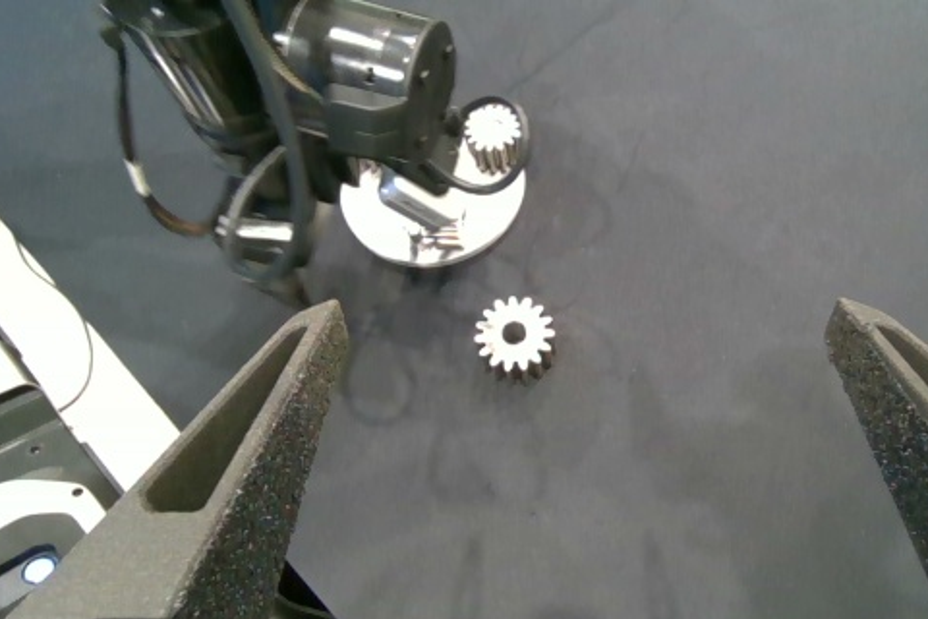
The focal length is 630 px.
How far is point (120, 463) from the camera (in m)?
0.441
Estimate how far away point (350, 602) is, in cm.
37.6
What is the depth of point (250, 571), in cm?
8.1
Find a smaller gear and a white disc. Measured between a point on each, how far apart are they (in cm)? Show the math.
Smaller gear: at (513, 337), depth ≈ 41.9 cm
White disc: at (385, 231), depth ≈ 45.1 cm
Difference in the image plane ≈ 12.0 cm
Depth difference = 45.1 − 41.9 = 3.2 cm
Total distance = √(difference in the image plane² + depth difference²) = √(12.0² + 3.2²) = 12.4 cm
